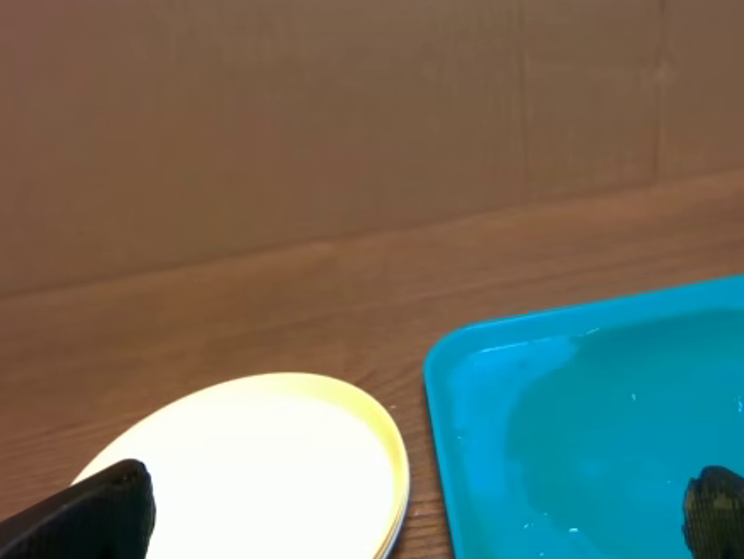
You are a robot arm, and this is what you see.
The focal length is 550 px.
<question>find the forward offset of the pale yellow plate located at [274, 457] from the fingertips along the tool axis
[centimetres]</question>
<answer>That'd be 18.2 centimetres.</answer>
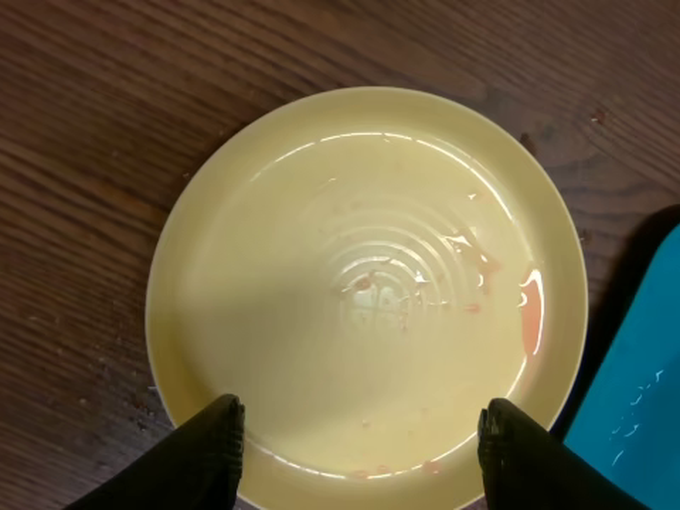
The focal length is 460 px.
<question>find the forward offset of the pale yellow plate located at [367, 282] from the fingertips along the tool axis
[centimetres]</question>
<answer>That'd be 11.6 centimetres.</answer>
